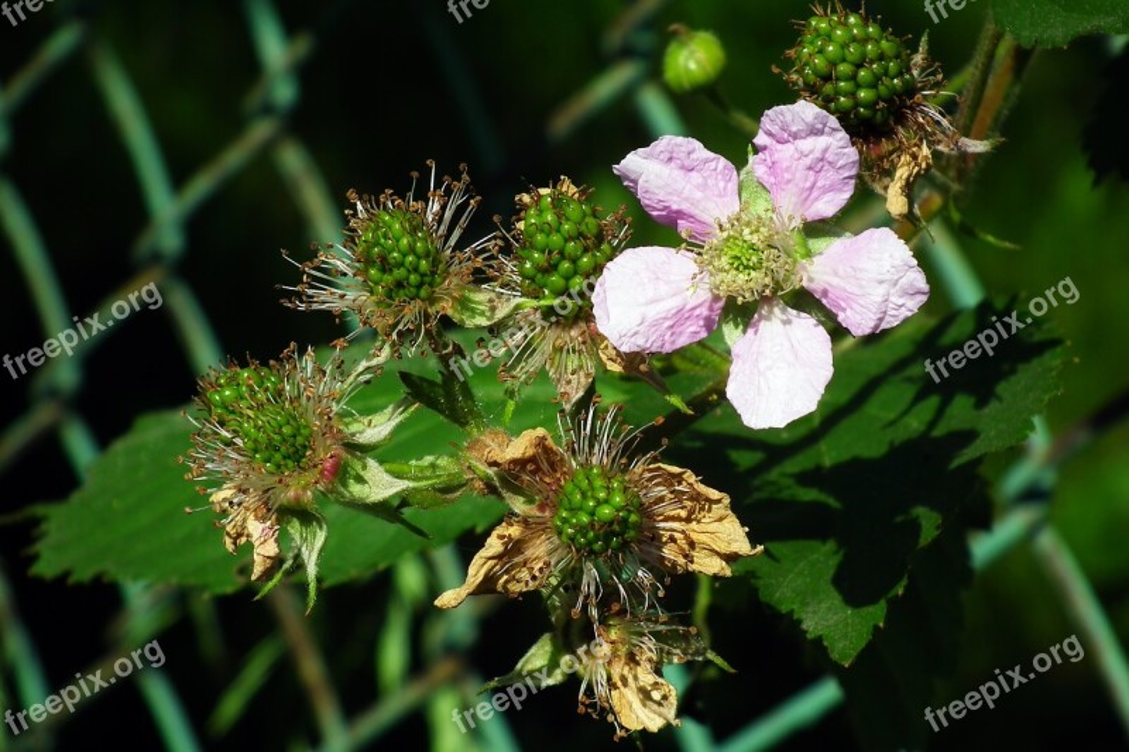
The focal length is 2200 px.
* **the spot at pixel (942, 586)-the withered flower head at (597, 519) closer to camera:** the withered flower head at (597, 519)
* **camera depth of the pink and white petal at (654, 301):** 18.9 centimeters
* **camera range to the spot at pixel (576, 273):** 19.4 centimeters
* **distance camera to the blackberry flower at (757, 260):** 19.2 centimeters
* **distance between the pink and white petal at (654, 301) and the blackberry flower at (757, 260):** 1.0 centimeters
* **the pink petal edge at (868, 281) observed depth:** 18.5 centimeters
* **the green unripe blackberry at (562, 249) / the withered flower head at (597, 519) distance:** 2.4 centimeters
